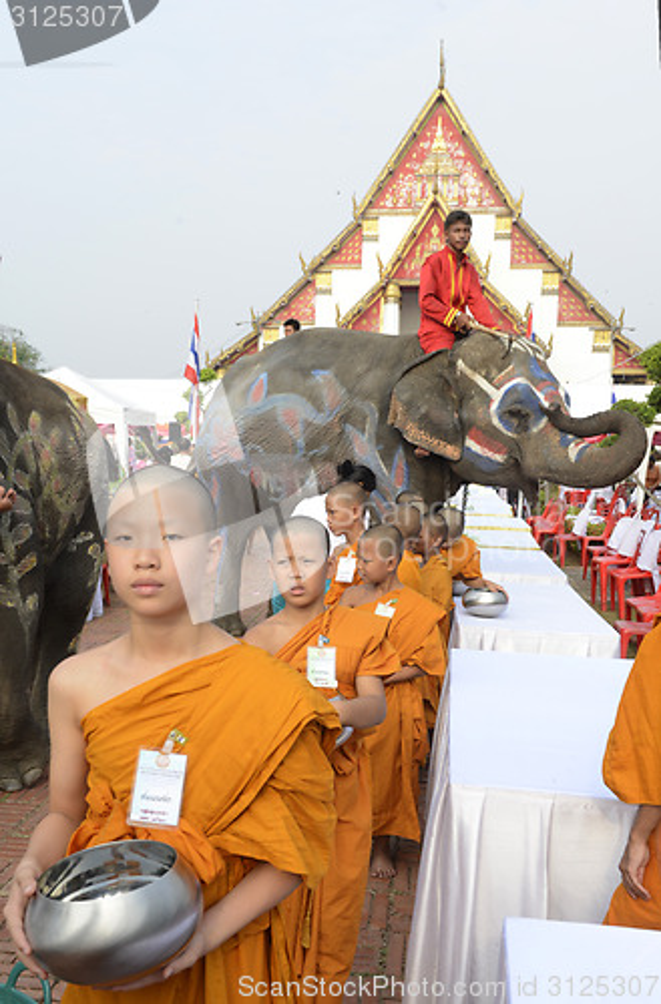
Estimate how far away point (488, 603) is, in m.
4.059
